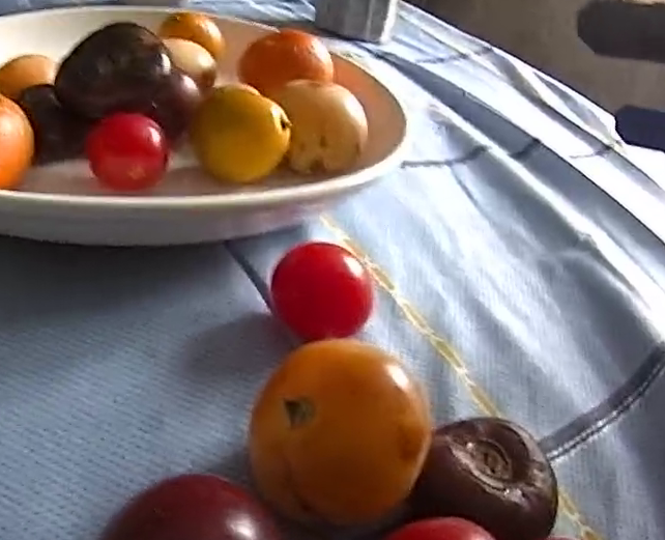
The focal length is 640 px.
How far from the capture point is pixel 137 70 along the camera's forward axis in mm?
231

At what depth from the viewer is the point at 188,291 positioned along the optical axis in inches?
8.13

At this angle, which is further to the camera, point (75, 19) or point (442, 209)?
point (75, 19)

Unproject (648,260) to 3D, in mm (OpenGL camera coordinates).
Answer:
(176, 14, -322)

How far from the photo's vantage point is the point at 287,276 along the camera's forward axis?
19.1cm

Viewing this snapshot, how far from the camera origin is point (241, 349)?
0.190 metres

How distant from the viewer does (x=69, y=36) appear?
1.141 ft

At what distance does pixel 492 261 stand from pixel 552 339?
49 mm

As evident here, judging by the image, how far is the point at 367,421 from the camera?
0.441 feet

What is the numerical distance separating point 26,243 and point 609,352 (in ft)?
0.739

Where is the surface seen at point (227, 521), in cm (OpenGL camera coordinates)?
(-1.7, -4.2, -10.0)

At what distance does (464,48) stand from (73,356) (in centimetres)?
50.6

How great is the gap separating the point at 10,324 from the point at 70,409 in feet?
0.132

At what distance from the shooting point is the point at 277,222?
0.686 feet

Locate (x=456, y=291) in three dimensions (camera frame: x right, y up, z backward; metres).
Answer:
(0.049, -0.007, -0.248)

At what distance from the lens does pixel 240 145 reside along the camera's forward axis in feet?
0.774

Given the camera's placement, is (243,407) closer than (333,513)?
No

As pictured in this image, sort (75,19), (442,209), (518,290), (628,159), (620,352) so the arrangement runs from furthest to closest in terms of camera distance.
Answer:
(628,159), (75,19), (442,209), (518,290), (620,352)

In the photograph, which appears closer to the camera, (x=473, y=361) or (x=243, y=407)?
(x=243, y=407)

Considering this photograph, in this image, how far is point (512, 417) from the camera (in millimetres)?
198

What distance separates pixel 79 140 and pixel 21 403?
0.423 feet

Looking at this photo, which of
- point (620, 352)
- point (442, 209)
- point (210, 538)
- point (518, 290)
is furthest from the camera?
point (442, 209)

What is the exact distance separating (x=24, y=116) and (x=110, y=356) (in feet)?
0.331
